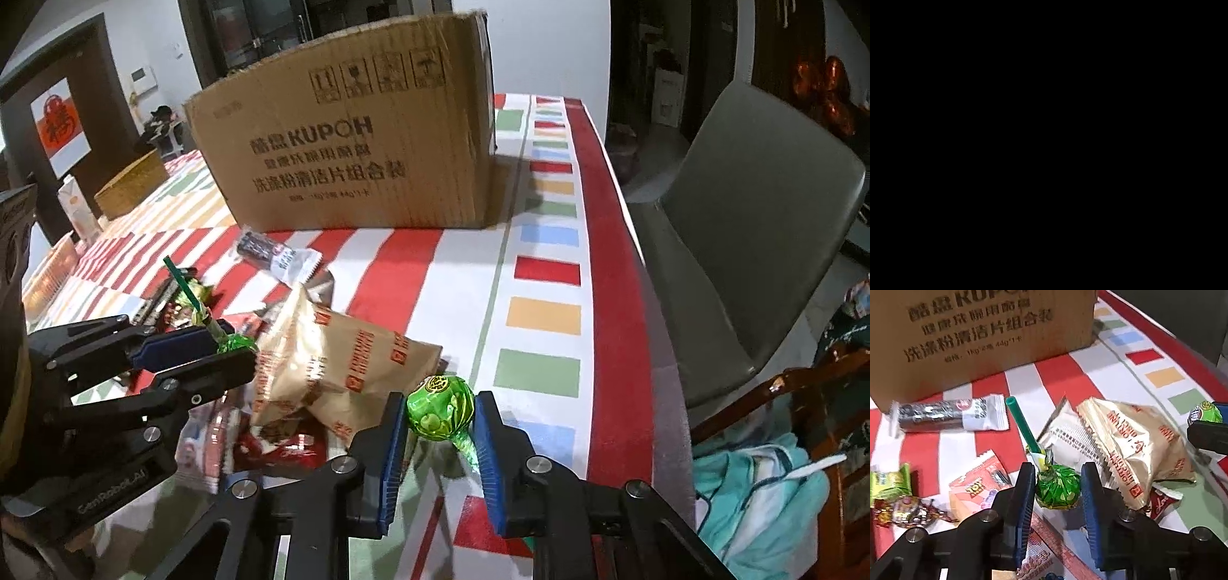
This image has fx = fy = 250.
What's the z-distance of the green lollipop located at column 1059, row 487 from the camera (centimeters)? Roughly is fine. 12 centimetres
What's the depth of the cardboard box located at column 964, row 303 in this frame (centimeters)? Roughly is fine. 16 centimetres
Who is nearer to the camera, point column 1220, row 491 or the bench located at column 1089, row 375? point column 1220, row 491
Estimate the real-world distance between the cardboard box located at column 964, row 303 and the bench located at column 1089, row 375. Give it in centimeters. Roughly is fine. 13 centimetres
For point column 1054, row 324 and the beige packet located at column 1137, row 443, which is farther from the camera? point column 1054, row 324
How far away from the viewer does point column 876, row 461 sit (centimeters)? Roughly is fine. 17 centimetres
